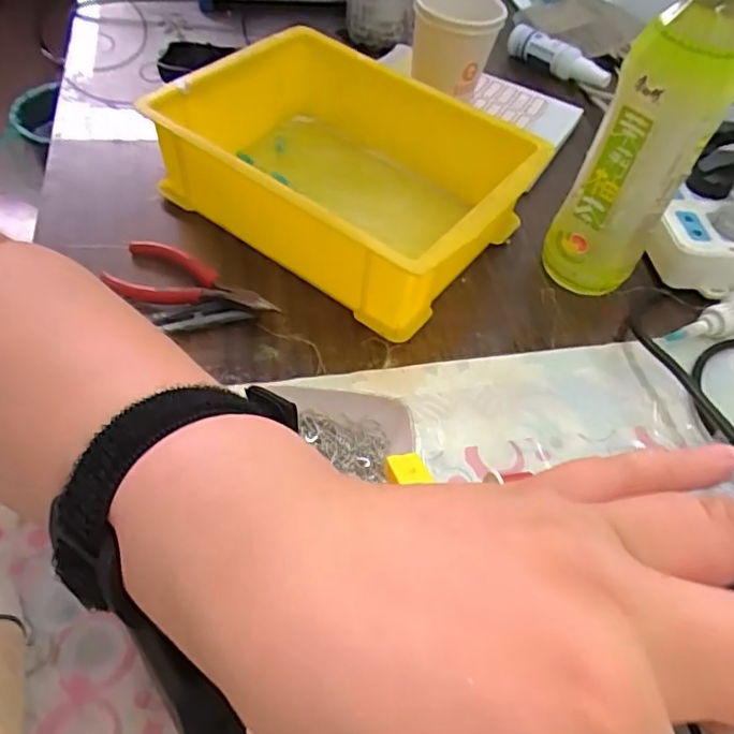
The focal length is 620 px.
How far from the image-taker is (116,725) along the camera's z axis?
0.871ft

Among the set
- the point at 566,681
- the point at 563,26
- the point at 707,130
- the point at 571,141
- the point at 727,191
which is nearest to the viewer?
the point at 566,681

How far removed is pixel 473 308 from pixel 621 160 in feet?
0.427

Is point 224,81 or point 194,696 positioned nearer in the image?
point 194,696

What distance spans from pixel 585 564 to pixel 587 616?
0.013 meters

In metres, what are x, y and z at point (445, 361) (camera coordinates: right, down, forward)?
(0.052, -0.004, 0.405)

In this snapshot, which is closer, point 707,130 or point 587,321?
point 707,130

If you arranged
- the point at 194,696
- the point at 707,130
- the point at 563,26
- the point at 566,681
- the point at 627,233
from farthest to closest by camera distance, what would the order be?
the point at 563,26, the point at 627,233, the point at 707,130, the point at 194,696, the point at 566,681

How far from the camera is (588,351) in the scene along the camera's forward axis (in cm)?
42.1

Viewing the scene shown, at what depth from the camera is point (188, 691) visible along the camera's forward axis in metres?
0.181

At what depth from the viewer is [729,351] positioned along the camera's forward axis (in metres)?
0.431

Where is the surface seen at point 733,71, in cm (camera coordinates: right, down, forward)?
(19.5, -15.7, 32.8)

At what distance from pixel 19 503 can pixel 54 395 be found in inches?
1.90

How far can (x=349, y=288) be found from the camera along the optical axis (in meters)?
0.404

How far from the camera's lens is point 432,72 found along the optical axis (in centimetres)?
58.9

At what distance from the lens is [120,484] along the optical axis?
0.518 feet

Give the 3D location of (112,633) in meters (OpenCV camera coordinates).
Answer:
(-0.119, 0.125, 0.289)

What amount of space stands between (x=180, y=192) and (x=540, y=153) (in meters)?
0.261

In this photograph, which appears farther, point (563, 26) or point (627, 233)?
point (563, 26)

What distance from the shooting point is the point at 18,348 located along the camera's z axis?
8.59 inches

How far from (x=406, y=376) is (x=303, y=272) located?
4.17 inches

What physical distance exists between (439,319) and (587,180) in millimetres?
130

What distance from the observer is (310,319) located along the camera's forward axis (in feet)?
1.375
